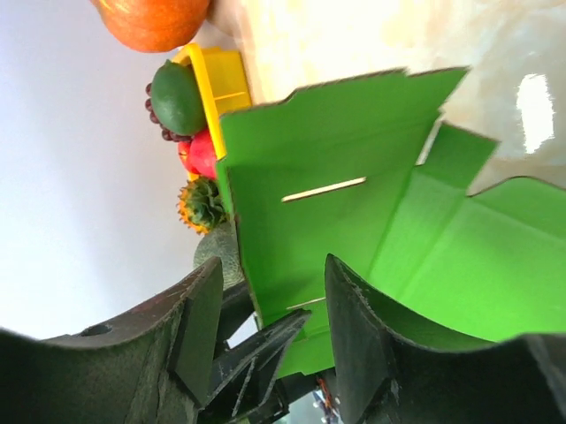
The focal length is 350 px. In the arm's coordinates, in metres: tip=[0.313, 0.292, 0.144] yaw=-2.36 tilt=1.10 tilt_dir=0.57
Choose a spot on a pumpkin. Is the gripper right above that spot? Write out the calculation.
Pumpkin: pixel (146, 26)
Going straight down, the gripper lands at: (362, 228)
Offset right in the image ≈ -0.369 m
Offset up in the image ≈ 0.027 m
Image right, in the arm's axes = (cos(yaw), sin(yaw)) = (cos(-2.36), sin(-2.36)) = (-0.710, -0.704)
Image up, in the arm's axes = (-sin(yaw), cos(yaw)) = (0.704, -0.710)
Move = offset right · image right + offset up · image up = -0.369 · (-0.710, -0.704) + 0.027 · (0.704, -0.710) = (0.281, 0.241) m
New position = tip + move = (0.313, 0.292) + (0.281, 0.241) = (0.594, 0.533) m
Distance to move = √(0.281² + 0.241²) = 0.370 m
Lined up (within 0.02 m)? 0.370 ≥ 0.02, so no
